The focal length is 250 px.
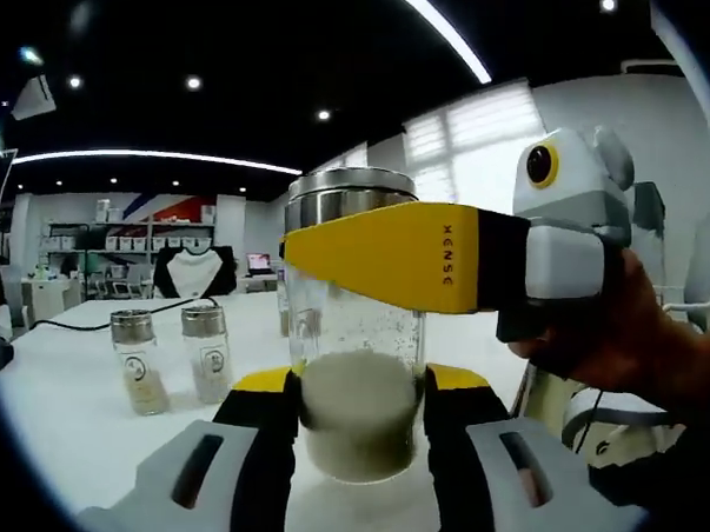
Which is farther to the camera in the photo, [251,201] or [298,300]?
[251,201]

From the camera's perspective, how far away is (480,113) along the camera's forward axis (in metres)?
1.986

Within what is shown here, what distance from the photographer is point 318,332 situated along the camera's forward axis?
0.077 m

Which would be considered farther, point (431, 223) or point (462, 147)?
point (462, 147)

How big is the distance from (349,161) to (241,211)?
283.1 centimetres

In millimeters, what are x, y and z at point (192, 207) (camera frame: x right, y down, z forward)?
(-3405, -1187, 4267)

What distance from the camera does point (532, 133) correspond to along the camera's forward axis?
1.635 m

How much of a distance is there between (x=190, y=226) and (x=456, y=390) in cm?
531.9

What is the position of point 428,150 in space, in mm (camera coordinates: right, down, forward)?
(825, -1316, 2510)

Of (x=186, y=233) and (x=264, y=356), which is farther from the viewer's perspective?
(x=186, y=233)

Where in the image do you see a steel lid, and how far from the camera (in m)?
[352, 183], 0.074 m

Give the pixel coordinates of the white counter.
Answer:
[72,414]

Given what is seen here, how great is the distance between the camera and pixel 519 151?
5.781ft

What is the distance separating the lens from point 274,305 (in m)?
0.783

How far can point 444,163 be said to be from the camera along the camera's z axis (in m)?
2.375

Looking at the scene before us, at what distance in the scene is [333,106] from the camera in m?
2.707

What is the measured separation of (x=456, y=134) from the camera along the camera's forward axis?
2234 mm

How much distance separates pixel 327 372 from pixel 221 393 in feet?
0.560

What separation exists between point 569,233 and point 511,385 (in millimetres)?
205
